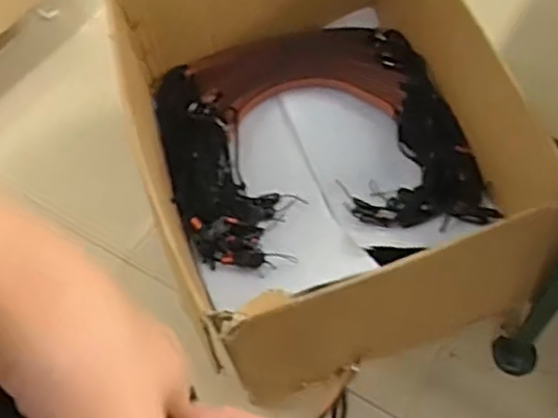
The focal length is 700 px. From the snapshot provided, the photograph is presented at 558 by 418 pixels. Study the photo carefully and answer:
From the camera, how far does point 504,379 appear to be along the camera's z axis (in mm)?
1278

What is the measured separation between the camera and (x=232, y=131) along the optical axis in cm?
130.0

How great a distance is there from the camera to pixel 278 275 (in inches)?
44.11

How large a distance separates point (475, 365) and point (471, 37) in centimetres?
59.2

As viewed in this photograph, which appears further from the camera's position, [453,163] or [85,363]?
[453,163]

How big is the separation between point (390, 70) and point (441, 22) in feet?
0.464

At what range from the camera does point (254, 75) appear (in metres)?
1.329

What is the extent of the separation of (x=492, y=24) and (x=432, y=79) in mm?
576

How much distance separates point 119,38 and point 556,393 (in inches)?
39.29

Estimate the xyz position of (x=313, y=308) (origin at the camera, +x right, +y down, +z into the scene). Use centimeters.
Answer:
(4.5, 12.7, 89.9)

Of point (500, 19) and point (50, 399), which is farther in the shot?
point (500, 19)

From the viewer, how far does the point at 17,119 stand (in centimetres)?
162.1

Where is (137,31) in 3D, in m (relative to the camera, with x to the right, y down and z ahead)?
(-0.250, -0.315, 1.249)

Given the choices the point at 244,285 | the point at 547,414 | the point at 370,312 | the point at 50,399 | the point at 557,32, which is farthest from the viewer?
the point at 557,32

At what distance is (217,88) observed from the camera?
1.318 m

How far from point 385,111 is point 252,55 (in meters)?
0.279

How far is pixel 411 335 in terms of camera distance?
106.3cm

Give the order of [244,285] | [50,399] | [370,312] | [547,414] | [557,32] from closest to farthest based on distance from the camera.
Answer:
[50,399] < [370,312] < [244,285] < [547,414] < [557,32]

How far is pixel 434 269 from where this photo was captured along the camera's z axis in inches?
36.89

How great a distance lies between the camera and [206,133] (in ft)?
4.233

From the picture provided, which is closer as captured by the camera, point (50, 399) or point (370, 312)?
point (50, 399)

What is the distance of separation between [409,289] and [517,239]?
0.522 feet

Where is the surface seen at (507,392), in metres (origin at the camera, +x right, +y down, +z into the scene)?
(0.420, 0.337, 1.287)
